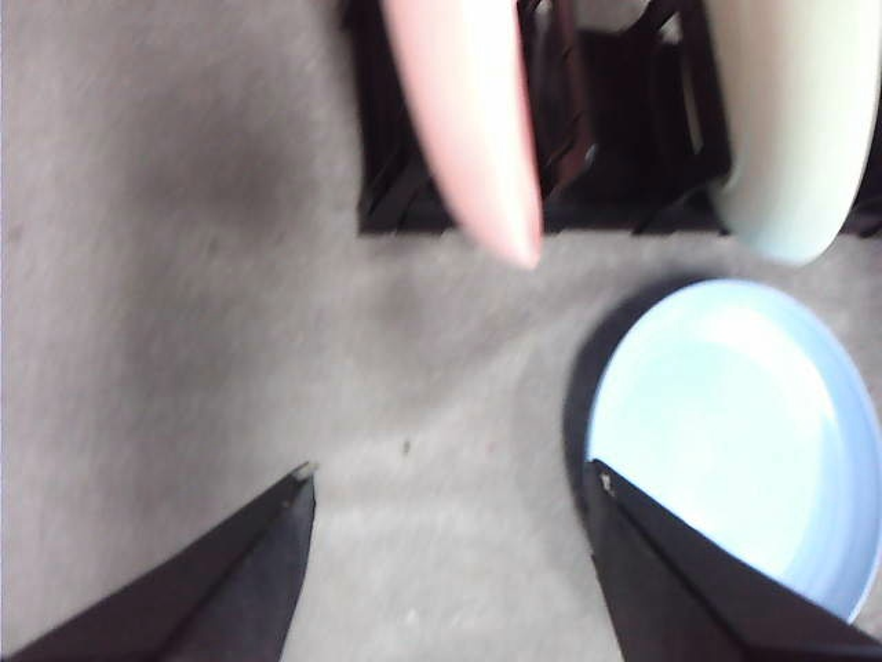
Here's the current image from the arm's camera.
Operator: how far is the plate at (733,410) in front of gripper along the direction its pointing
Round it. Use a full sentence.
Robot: The remaining forward travel before the fingers are even with the plate at (733,410) is 22 centimetres.
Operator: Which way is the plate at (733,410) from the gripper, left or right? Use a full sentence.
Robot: For alignment with the plate at (733,410), the direction of travel is right.
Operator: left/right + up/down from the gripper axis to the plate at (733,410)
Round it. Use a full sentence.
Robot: Aligning the claw with the plate at (733,410) in the end effector's frame takes 16 centimetres right and 10 centimetres down.
